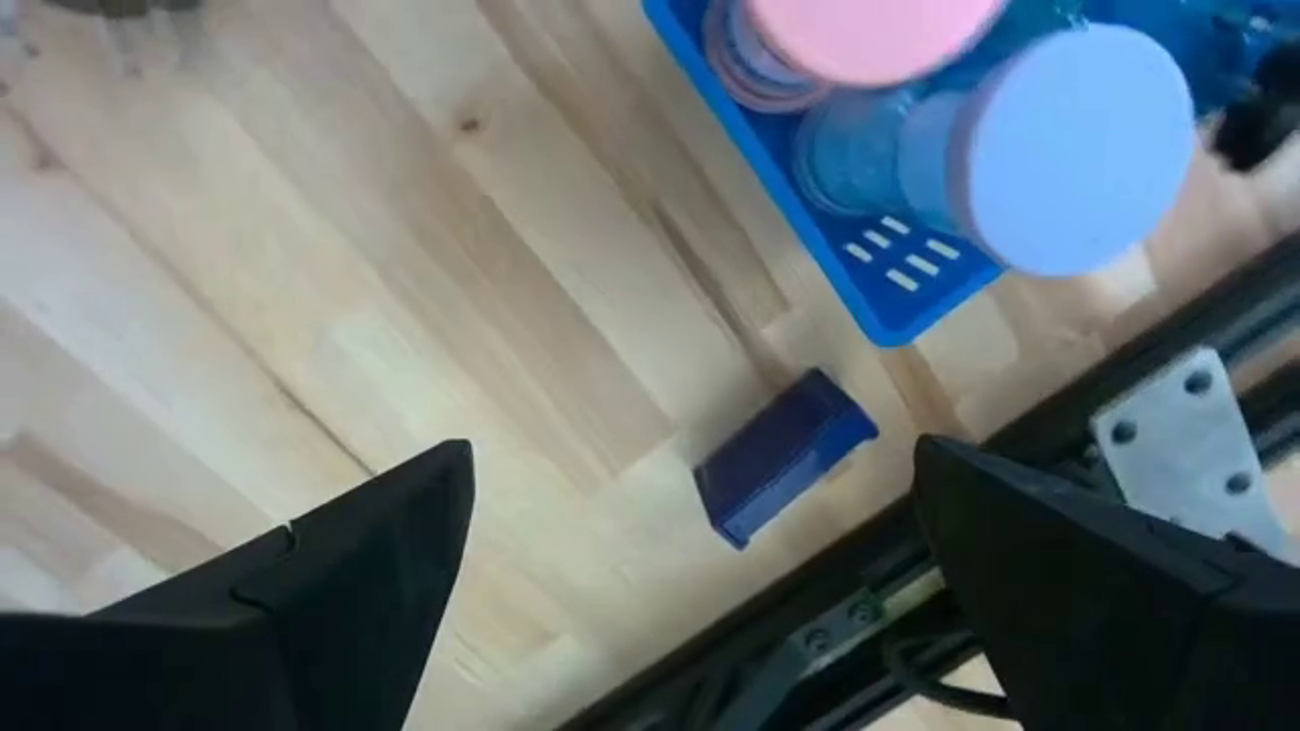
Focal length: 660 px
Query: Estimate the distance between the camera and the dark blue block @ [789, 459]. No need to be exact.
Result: 22 centimetres
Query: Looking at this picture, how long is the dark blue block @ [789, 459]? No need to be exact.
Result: 6 centimetres
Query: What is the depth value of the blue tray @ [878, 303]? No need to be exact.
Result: 18 centimetres
